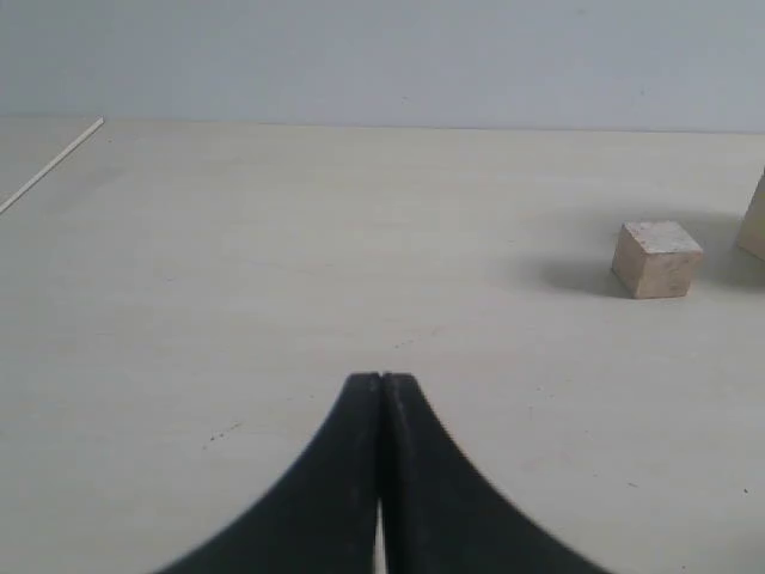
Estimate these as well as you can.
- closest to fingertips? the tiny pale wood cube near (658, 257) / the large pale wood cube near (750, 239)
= tiny pale wood cube
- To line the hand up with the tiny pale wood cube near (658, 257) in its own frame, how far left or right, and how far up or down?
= right: 185 mm / down: 66 mm
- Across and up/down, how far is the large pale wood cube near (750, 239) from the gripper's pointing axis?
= right: 285 mm / down: 75 mm
